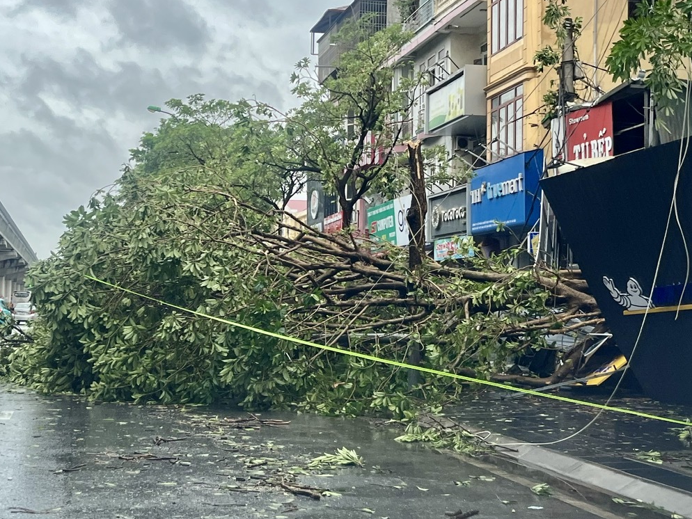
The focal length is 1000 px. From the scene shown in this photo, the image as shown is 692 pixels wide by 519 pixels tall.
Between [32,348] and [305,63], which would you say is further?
[305,63]

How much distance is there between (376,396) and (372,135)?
718 inches

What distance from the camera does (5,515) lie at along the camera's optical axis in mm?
6472

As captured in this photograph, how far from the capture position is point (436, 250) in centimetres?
3429

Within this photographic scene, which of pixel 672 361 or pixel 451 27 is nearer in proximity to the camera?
pixel 672 361

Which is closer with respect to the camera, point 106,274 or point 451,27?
point 106,274

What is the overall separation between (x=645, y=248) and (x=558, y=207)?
77.2 inches

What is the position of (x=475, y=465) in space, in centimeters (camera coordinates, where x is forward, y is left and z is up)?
(945, -121, -194)

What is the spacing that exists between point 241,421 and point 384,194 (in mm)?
18917

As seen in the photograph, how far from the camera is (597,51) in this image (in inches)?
1001

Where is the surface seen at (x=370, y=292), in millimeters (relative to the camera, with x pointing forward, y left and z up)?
(15152, -373, -501)

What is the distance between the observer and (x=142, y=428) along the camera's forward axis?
11308mm

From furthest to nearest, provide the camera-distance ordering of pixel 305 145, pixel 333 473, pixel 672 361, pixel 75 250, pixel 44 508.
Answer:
pixel 305 145 → pixel 75 250 → pixel 672 361 → pixel 333 473 → pixel 44 508

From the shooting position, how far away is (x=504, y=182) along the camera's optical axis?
2889 cm

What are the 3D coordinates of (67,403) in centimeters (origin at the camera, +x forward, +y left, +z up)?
(1412, 397, -206)

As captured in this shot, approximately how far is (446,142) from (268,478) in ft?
92.3

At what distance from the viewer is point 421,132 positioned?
123ft

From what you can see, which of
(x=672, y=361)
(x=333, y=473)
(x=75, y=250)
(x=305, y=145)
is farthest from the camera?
(x=305, y=145)

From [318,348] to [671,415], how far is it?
15.6 ft

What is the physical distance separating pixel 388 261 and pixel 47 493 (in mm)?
8915

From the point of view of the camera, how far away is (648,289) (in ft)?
42.5

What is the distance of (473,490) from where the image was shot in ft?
26.3

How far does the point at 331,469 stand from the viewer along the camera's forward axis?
8.77 m
